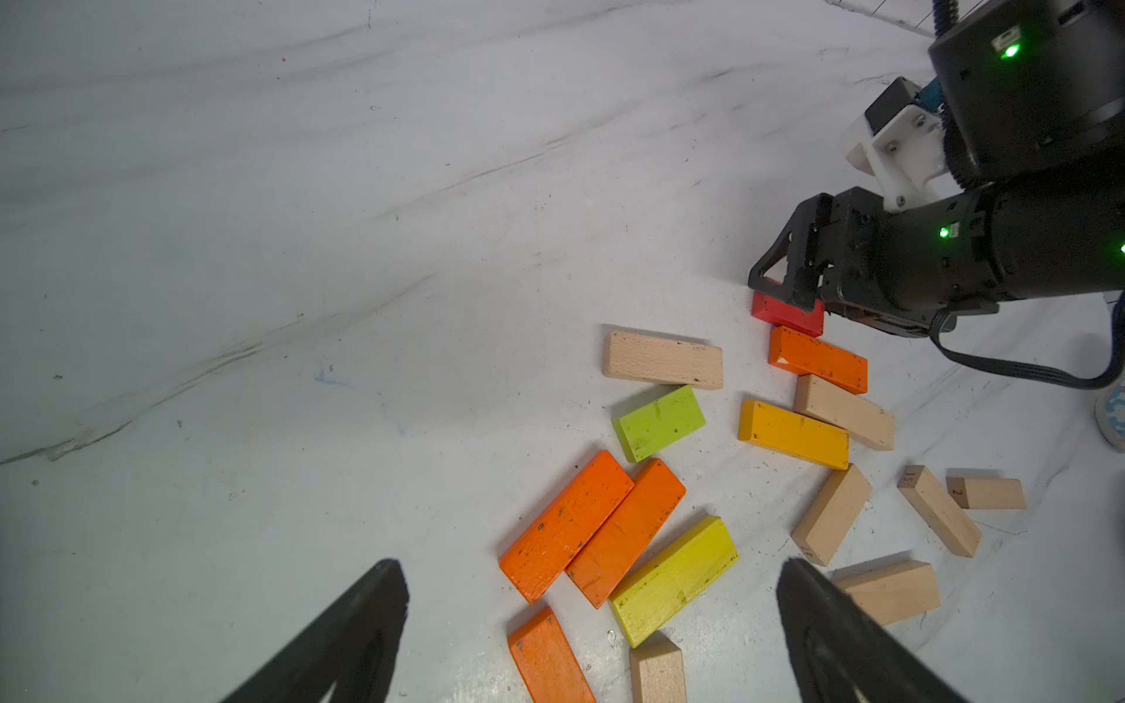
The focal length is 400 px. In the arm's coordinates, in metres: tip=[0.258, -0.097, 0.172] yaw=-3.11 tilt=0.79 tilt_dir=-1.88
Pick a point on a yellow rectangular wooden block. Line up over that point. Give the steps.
Yellow rectangular wooden block: pixel (665, 584)
Spot straight below the gripper: (499, 510)
Error right in the picture ~ 0.103 m
Error up in the picture ~ -0.043 m
Picture right, in the arm's axes = (cos(yaw), sin(yaw)) = (cos(-3.11), sin(-3.11)) = (-1.000, -0.032)
Picture up, in the arm's axes = (-sin(yaw), cos(yaw)) = (0.032, -1.000)
Move = error right * picture right + error up * picture up = 0.103 * (-1.000, -0.032) + (-0.043) * (0.032, -1.000) = (-0.104, 0.040) m
Goal = tip + move = (0.258, -0.097) + (-0.104, 0.040) = (0.154, -0.057) m
Distance to move = sqrt((-0.104)**2 + 0.040**2) = 0.111 m
Lined up already (within 0.02 m)? 0.111 >= 0.02, so no
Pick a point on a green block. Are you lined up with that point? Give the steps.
Green block: pixel (670, 418)
Spot straight below the gripper: (499, 510)
Error right in the picture ~ 0.112 m
Error up in the picture ~ 0.053 m
Picture right, in the arm's axes = (cos(yaw), sin(yaw)) = (cos(-3.11), sin(-3.11)) = (-1.000, -0.032)
Picture up, in the arm's axes = (-sin(yaw), cos(yaw)) = (0.032, -1.000)
Move = error right * picture right + error up * picture up = 0.112 * (-1.000, -0.032) + 0.053 * (0.032, -1.000) = (-0.110, -0.057) m
Goal = tip + move = (0.258, -0.097) + (-0.110, -0.057) = (0.148, -0.154) m
Distance to move = sqrt((-0.110)**2 + (-0.057)**2) = 0.124 m
Lined up (within 0.02 m)? 0.124 >= 0.02, so no
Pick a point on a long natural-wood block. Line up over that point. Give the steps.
Long natural-wood block: pixel (920, 484)
Spot straight below the gripper: (499, 510)
Error right in the picture ~ 0.340 m
Error up in the picture ~ 0.008 m
Picture right, in the arm's axes = (cos(yaw), sin(yaw)) = (cos(-3.11), sin(-3.11)) = (-1.000, -0.032)
Picture up, in the arm's axes = (-sin(yaw), cos(yaw)) = (0.032, -1.000)
Move = error right * picture right + error up * picture up = 0.340 * (-1.000, -0.032) + 0.008 * (0.032, -1.000) = (-0.340, -0.019) m
Goal = tip + move = (0.258, -0.097) + (-0.340, -0.019) = (-0.082, -0.116) m
Distance to move = sqrt((-0.340)**2 + (-0.019)**2) = 0.341 m
Lined up already (within 0.02 m)? 0.341 >= 0.02, so no
